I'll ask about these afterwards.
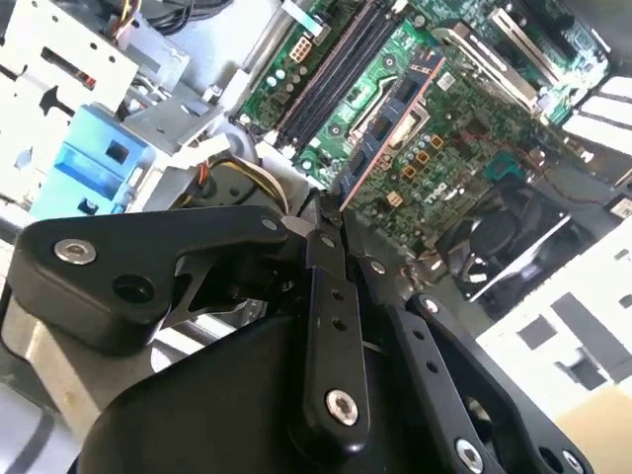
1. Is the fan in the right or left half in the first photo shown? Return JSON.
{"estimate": "right"}
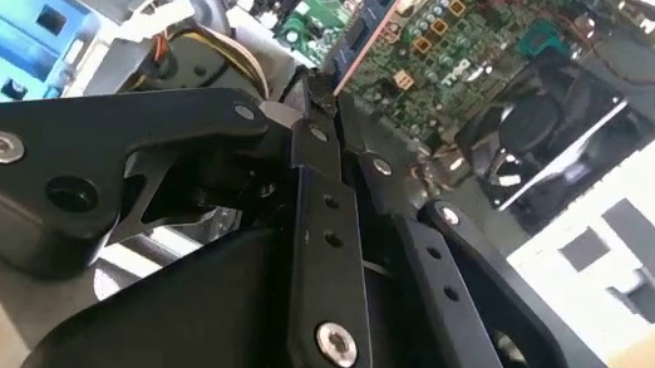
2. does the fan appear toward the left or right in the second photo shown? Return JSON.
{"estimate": "right"}
